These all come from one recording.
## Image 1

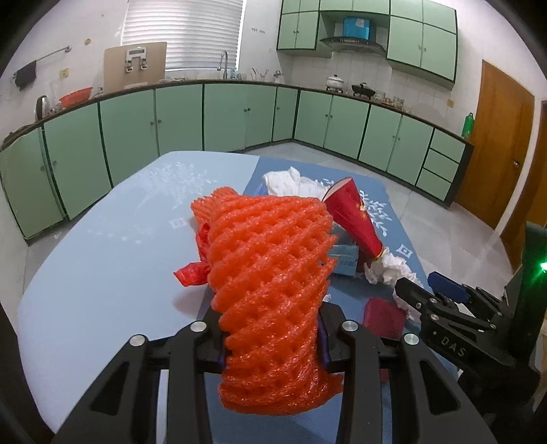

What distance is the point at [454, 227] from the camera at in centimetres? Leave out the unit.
135.9
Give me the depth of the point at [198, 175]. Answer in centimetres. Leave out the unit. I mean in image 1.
40.0
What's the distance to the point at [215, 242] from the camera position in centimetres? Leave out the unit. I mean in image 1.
8.2
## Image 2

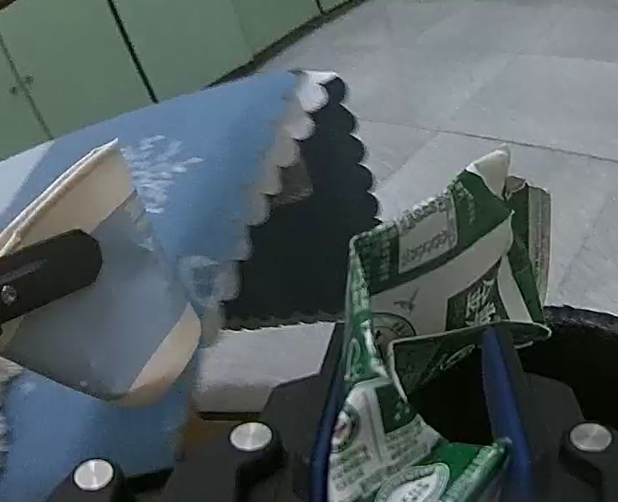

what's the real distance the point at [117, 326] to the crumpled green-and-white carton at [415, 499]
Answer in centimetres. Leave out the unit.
12.7
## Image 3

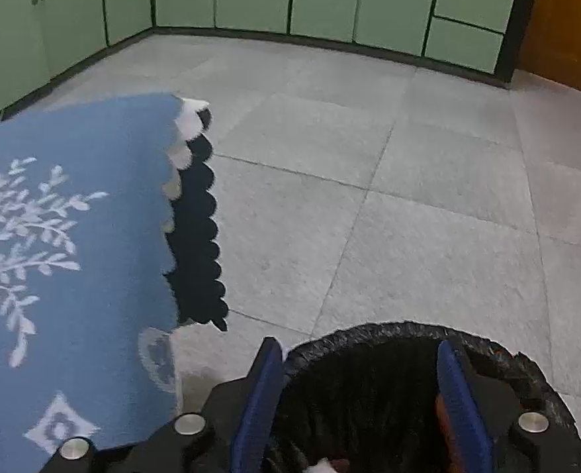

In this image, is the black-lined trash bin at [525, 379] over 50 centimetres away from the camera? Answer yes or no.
no
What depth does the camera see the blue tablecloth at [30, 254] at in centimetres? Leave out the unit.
18.8
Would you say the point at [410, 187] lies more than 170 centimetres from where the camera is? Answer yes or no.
no
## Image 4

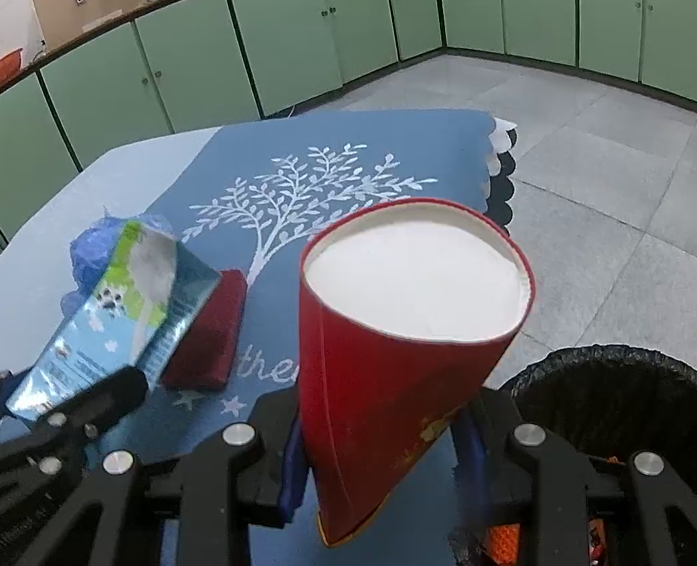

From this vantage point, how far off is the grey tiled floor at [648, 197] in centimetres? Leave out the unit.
93.2
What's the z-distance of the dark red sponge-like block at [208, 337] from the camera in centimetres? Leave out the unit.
21.4
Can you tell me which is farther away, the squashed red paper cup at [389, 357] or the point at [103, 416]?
point at [103, 416]
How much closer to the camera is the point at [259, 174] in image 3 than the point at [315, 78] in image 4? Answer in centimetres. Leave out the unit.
72.2
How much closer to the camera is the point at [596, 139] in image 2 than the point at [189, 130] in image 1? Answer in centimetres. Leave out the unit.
47.7
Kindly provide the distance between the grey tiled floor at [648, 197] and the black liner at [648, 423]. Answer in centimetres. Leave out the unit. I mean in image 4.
88.2
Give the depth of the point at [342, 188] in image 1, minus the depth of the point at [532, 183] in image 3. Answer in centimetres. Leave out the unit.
-90.4
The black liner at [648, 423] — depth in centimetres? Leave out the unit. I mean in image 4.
35.9
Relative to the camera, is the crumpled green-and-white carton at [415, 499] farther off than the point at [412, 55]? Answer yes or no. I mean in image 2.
no
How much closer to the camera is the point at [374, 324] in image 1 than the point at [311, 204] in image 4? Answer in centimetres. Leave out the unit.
13.5
